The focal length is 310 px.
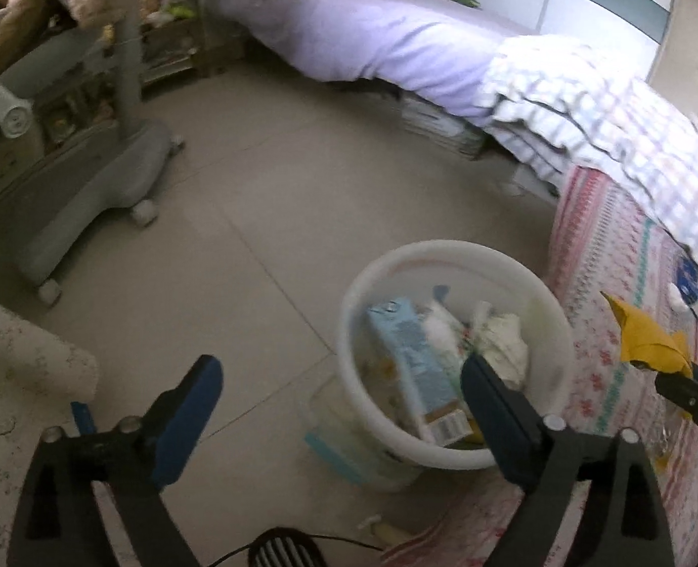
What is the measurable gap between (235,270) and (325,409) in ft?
1.123

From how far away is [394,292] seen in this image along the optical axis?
273mm

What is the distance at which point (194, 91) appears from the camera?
99.3 cm

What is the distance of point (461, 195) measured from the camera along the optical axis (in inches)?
29.19

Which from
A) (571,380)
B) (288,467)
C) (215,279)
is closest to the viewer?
(571,380)

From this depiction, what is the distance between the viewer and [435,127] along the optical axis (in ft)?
2.651

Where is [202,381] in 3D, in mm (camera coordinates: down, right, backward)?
(32, -47, -89)

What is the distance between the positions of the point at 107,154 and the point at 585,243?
981 mm

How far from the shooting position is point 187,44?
36.64 inches

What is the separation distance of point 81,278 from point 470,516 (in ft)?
2.614

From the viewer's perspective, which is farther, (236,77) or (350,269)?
(236,77)

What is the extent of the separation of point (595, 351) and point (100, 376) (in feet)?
2.329

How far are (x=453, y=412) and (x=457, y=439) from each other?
0.020m

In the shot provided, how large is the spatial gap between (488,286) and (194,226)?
593mm

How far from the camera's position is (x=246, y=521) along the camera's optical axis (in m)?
0.341

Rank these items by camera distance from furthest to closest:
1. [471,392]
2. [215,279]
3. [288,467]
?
[215,279]
[288,467]
[471,392]

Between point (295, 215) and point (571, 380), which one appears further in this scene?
point (295, 215)

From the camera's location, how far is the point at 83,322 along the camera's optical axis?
1.525 feet

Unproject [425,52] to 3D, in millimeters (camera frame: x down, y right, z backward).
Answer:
(-490, 167, -518)

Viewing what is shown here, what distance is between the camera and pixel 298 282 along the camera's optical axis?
567 millimetres

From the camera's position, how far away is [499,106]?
41.2cm

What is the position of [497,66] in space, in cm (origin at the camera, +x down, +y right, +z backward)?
(-38.3, 26.9, -40.6)
